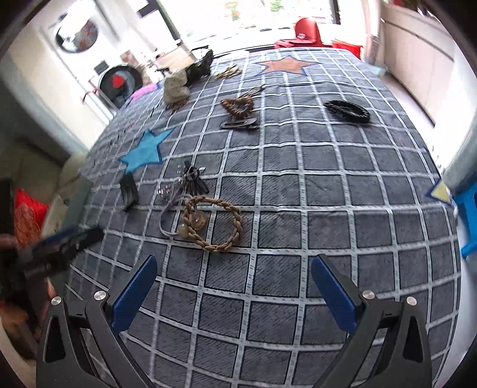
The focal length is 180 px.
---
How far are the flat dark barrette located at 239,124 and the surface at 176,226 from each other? around 5.9 inches
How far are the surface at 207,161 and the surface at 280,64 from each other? around 11.8 inches
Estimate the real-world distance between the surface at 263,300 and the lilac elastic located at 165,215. around 5.3 inches
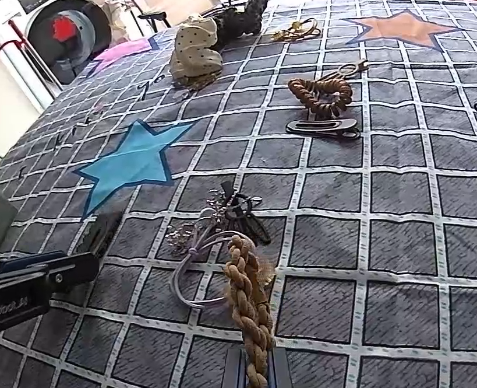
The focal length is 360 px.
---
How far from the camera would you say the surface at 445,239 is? around 6.6 inches
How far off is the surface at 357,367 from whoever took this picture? around 5.4 inches
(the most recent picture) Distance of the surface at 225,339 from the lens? around 6.6 inches
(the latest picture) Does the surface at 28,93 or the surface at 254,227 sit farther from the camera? the surface at 28,93
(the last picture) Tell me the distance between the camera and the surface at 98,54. around 70.7 inches
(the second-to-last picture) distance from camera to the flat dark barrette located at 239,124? around 8.9 inches
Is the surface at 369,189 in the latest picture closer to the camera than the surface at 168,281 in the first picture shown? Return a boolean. false
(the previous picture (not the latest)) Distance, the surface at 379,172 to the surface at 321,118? around 4.0 inches
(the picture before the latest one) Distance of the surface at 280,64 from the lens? around 12.0 inches
